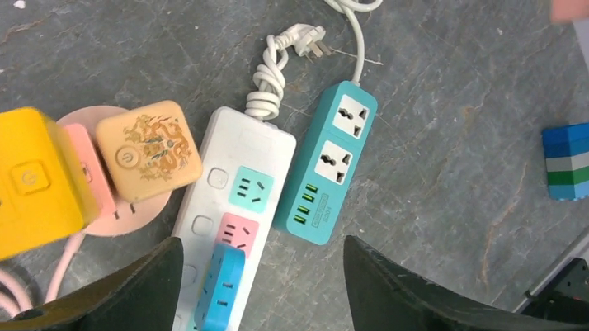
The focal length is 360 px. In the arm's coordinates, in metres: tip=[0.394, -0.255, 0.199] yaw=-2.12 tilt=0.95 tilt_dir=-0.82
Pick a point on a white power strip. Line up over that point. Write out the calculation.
White power strip: at (230, 201)
Going straight down, the gripper lands at: (199, 225)
Gap right in the picture ≈ 0.027 m
Gap up in the picture ≈ 0.019 m
Picture right, in the arm's axes = (cos(yaw), sin(yaw)) = (cos(-2.12), sin(-2.12)) = (-0.522, -0.853)
Picture up, in the arm's axes = (-sin(yaw), cos(yaw)) = (0.853, -0.522)
Move = gap right × picture right + gap up × picture up = 0.027 × (-0.522, -0.853) + 0.019 × (0.853, -0.522) = (0.002, -0.033) m
New position = tip + move = (0.394, -0.255) + (0.002, -0.033) = (0.396, -0.288) m
Length of the move = √(0.002² + (-0.033)²) = 0.033 m
Already lined up (within 0.02 m)? 0.033 ≥ 0.02, so no
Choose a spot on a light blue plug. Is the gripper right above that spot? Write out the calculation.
Light blue plug: at (322, 169)
Going straight down, the gripper lands at: (199, 225)
Gap right in the picture ≈ 0.117 m
Gap up in the picture ≈ 0.049 m
Picture right, in the arm's axes = (cos(yaw), sin(yaw)) = (cos(-2.12), sin(-2.12)) = (-0.522, -0.853)
Picture up, in the arm's axes = (-sin(yaw), cos(yaw)) = (0.853, -0.522)
Move = gap right × picture right + gap up × picture up = 0.117 × (-0.522, -0.853) + 0.049 × (0.853, -0.522) = (-0.019, -0.125) m
New position = tip + move = (0.394, -0.255) + (-0.019, -0.125) = (0.375, -0.380) m
Length of the move = √((-0.019)² + (-0.125)²) = 0.126 m
Lined up (within 0.02 m)? 0.126 ≥ 0.02, so no
